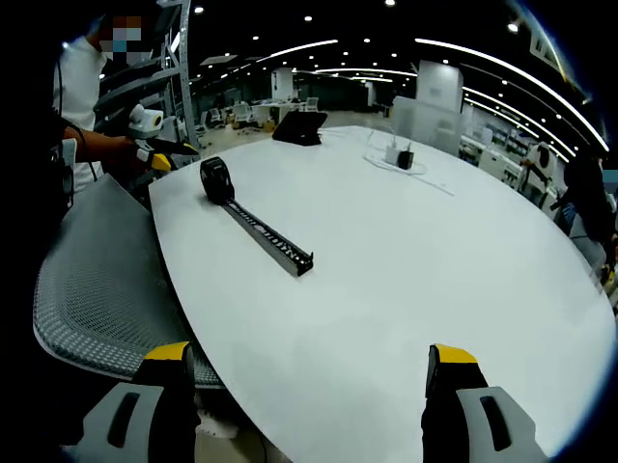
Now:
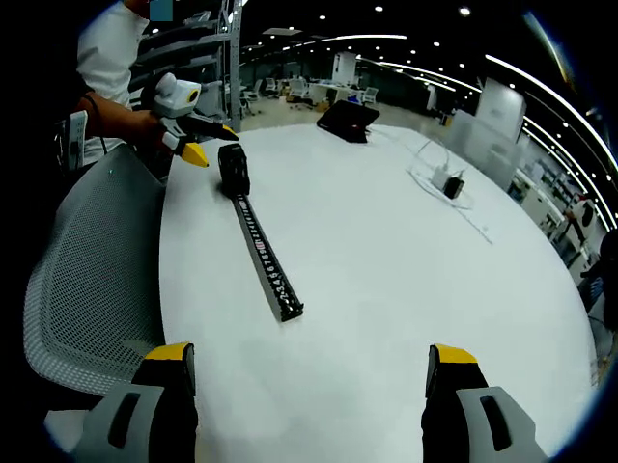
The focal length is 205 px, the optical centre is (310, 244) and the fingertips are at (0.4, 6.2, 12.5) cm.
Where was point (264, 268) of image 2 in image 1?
[269, 243]
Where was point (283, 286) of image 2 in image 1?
[291, 252]
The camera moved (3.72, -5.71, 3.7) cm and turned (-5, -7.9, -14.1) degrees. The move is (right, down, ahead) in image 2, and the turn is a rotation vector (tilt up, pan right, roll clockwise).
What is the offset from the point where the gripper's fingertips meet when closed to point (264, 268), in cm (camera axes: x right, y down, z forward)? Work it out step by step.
Same point in image 1: (269, 243)
Lens distortion: small
With the camera's turn undone = (269, 243) rotated by (5, 7.9, 14.1) degrees = (301, 219)
Disparity in y = 219 - 268 = -49 px
Pixels from centre = 219 - 244 = -25 px
Depth = (focal length * move down - pixels from centre * move ahead) / disparity = (205 * (-5.71) - (-25) * 3.7) / (-49) = (-1170.55 - (-92.5)) / (-49) = -1078.05 / (-49) = 22.0 cm
Right of the camera: about -5.1 cm
Down from the camera: about 2.7 cm
From the fingertips = (right, down, depth) - fingertips = (-5.1, 2.7, 22.0) - (0.4, 6.2, 12.5) = (-5.5, -3.5, 9.5) cm
If I closed now, would that point be between the fingertips? no
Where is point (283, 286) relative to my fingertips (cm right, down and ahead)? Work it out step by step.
Same point in image 1: (291, 252)
Lens distortion: small
With the camera's turn undone = (291, 252) rotated by (5, 7.9, 14.1) degrees = (320, 233)
Disparity in y = 233 - 286 = -53 px
Pixels from centre = 233 - 244 = -11 px
Depth = (focal length * move down - pixels from centre * move ahead) / disparity = (205 * (-5.71) - (-11) * 3.7) / (-53) = (-1170.55 - (-40.7)) / (-53) = -1129.85 / (-53) = 21.3 cm
Right of the camera: about -2.9 cm
Down from the camera: about 4.5 cm
From the fingertips = (right, down, depth) - fingertips = (-2.9, 4.5, 21.3) - (0.4, 6.2, 12.5) = (-3.3, -1.7, 8.8) cm
If I closed now, would that point be between the fingertips? no
